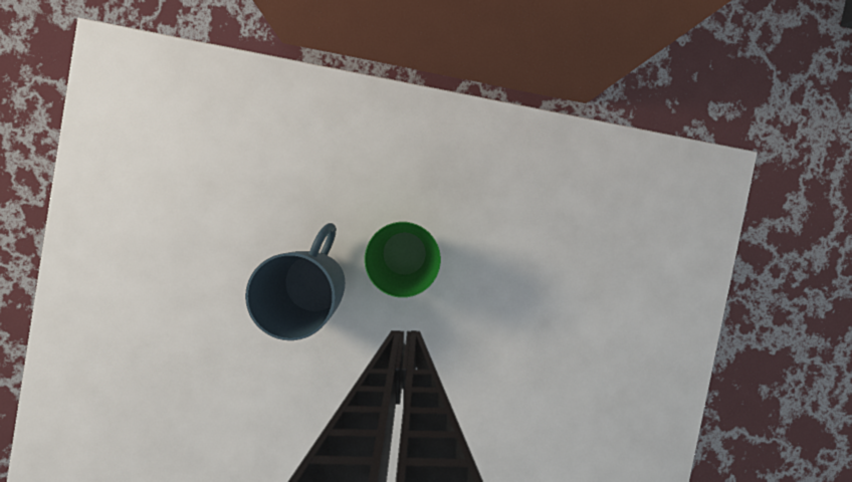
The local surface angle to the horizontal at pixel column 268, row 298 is 87 deg.
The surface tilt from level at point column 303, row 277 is 0 deg.
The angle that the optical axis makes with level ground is 87 deg.
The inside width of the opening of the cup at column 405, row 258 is 81 mm.
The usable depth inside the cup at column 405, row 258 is 98 mm.
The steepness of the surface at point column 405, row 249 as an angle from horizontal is 0 deg.
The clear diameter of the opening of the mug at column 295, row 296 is 89 mm.
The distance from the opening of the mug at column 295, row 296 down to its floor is 104 mm.
